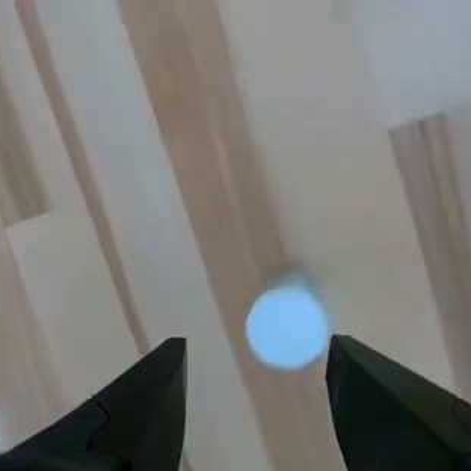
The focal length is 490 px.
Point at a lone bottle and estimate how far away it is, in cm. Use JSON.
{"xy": [287, 326], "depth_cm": 15.3}
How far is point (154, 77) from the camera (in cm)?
20.4
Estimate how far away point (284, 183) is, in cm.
20.3
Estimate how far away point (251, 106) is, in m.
0.199
